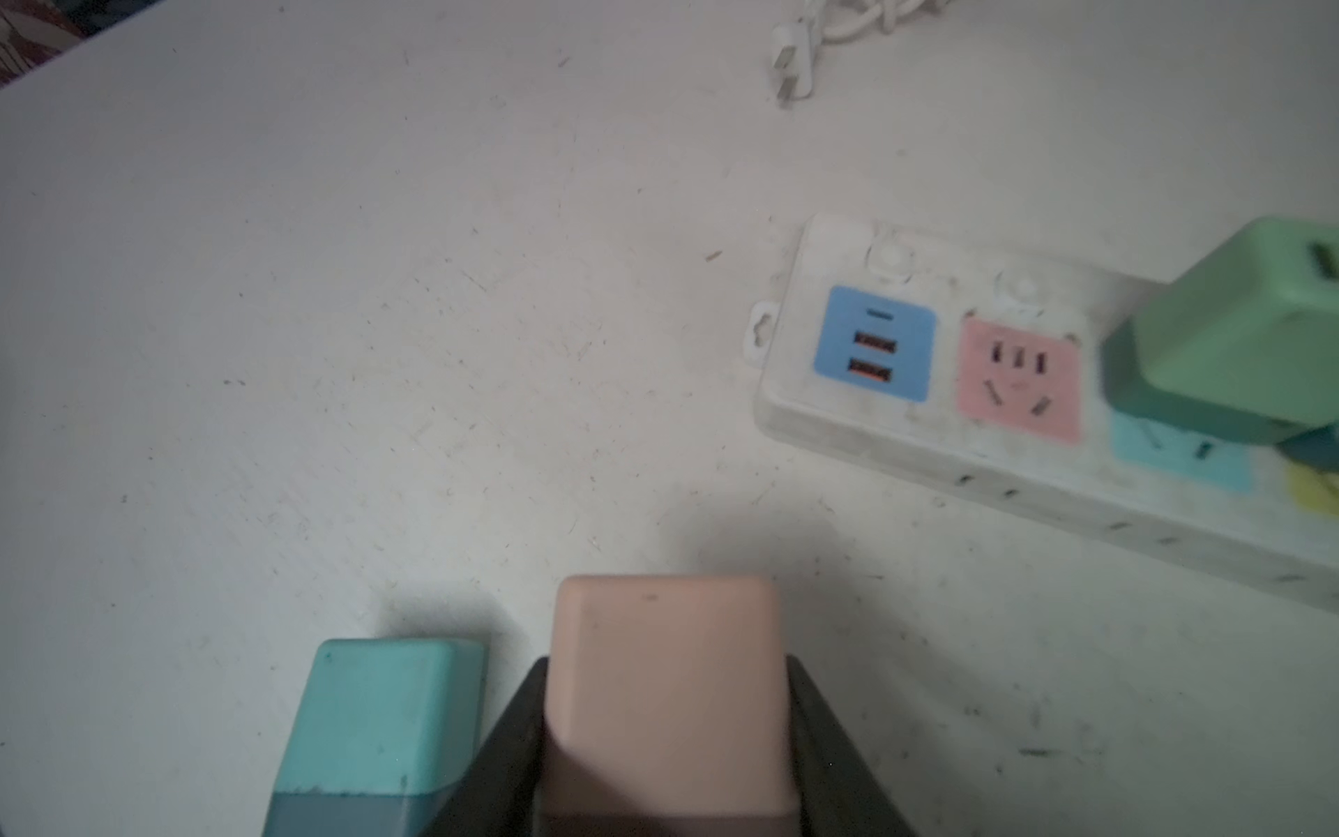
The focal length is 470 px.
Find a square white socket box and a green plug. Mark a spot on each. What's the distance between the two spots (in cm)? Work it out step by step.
Square white socket box: at (1215, 507), depth ≈ 12.6 cm
Green plug: at (1220, 361), depth ≈ 11.1 cm
Difference across the image ≈ 3.9 cm
Depth difference = 12.6 − 11.1 = 1.5 cm
Total distance = √(difference across the image² + depth difference²) = √(3.9² + 1.5²) = 4.2 cm
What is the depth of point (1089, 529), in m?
0.145
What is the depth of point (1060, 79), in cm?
23.9
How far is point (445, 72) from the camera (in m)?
0.269
